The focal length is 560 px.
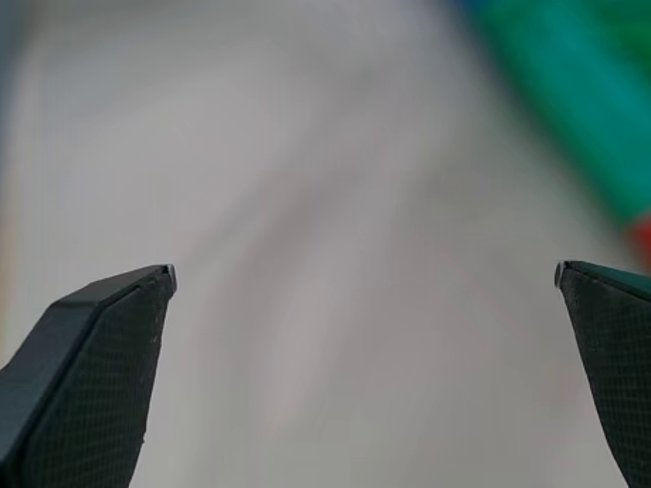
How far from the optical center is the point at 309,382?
0.161 m

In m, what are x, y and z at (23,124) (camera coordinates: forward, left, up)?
(0.220, 0.118, 0.047)

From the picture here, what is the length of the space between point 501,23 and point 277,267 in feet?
0.454

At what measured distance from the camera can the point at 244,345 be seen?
0.547 feet

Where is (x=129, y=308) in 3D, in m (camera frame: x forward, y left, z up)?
(0.082, 0.028, -0.009)

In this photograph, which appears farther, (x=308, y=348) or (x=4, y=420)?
(x=308, y=348)

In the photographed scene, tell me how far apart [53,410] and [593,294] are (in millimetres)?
79

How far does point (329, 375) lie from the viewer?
16.3 centimetres

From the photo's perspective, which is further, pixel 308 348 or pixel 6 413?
pixel 308 348

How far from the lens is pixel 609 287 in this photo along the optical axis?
8.5cm

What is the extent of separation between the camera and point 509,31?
0.224 metres

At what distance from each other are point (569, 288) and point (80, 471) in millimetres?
81

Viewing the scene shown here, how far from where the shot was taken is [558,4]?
0.214 meters

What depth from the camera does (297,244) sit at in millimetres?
192

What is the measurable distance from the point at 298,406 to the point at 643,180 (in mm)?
128

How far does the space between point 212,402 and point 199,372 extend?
0.010 metres

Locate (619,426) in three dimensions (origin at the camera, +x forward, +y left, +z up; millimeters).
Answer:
(81, -43, -27)

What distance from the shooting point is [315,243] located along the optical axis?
0.634 feet

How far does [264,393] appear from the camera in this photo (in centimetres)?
15.7
